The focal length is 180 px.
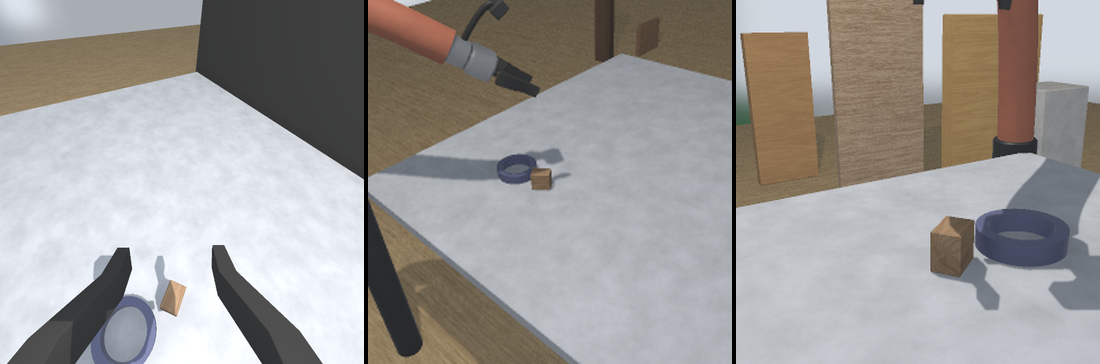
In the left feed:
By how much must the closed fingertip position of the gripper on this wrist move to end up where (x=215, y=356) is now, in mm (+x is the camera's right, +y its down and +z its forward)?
(66, 234, 160)

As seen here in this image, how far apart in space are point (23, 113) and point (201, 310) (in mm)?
907

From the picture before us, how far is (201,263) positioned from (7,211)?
0.492 meters

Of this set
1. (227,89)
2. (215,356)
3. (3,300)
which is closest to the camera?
(215,356)

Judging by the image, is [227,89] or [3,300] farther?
[227,89]

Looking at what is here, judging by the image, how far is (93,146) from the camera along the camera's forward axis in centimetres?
61.9

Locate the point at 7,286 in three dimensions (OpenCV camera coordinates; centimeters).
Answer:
(-34.1, 20.4, 36.1)

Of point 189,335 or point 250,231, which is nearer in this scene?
point 189,335

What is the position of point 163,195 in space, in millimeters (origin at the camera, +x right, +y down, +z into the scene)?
(-51, 37, 512)

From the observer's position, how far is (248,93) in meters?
0.818

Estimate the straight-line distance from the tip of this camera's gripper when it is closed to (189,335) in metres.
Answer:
0.275

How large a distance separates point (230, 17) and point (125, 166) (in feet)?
2.412

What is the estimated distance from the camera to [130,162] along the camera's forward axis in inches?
22.90

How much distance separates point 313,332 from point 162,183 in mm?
452

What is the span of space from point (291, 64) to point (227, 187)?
48.9 centimetres

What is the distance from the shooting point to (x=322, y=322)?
0.352 m

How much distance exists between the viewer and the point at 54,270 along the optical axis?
383 millimetres

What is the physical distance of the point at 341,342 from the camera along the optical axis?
0.335m

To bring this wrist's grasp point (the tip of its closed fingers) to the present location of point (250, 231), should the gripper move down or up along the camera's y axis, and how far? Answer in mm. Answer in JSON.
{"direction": "down", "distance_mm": 60}

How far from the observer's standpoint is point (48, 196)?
49.2 cm

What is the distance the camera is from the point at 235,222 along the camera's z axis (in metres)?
0.472

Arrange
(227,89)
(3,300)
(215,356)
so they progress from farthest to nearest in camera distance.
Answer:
1. (227,89)
2. (3,300)
3. (215,356)

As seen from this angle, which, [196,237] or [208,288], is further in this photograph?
[196,237]

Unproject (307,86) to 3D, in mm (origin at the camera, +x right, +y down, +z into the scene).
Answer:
(418, -318, 617)

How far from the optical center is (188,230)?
451 mm

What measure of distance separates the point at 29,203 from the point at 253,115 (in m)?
0.836

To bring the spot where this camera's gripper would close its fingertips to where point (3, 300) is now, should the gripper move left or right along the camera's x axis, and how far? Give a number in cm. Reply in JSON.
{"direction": "left", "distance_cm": 32.6}
